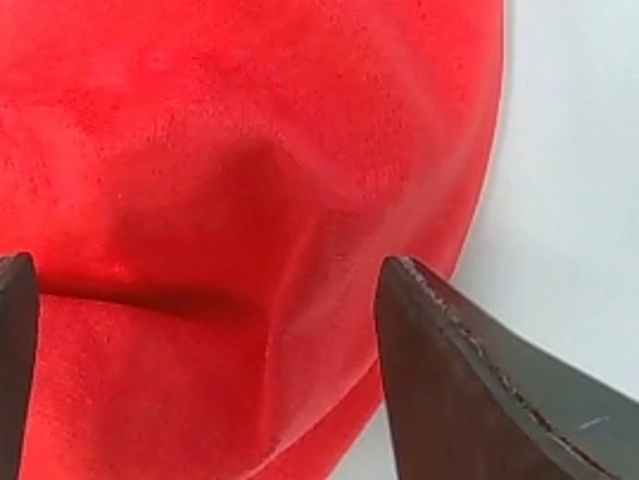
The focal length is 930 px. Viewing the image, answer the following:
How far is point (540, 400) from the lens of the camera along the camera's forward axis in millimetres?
94

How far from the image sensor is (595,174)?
0.217m

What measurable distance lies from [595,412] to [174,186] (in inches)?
4.05

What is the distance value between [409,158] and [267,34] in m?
0.040

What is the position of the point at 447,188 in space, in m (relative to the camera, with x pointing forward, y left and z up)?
(0.199, -0.027, 0.012)

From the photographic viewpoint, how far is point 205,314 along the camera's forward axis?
178 mm

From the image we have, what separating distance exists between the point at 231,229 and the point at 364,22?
2.16 inches

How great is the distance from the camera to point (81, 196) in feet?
0.563

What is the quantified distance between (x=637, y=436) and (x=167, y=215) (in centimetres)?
10.8

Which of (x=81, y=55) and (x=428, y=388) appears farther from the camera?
(x=81, y=55)

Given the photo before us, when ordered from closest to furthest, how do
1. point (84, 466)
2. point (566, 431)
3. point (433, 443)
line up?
point (566, 431), point (433, 443), point (84, 466)

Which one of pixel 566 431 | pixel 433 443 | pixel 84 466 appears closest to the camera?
pixel 566 431

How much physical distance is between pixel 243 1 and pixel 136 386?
0.084 metres

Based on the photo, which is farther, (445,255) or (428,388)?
(445,255)

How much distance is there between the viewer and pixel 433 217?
19.7cm

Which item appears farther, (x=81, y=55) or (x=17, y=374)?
(x=81, y=55)

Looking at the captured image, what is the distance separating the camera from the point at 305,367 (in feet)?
0.583

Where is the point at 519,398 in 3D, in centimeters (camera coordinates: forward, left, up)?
(9.5, -2.0, -1.6)

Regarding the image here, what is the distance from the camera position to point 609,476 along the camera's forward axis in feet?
0.244

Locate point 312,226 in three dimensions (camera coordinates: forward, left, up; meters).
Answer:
(0.178, 0.002, 0.004)

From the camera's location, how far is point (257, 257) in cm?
17.7

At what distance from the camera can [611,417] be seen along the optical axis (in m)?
0.090

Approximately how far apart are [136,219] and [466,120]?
7.6 cm
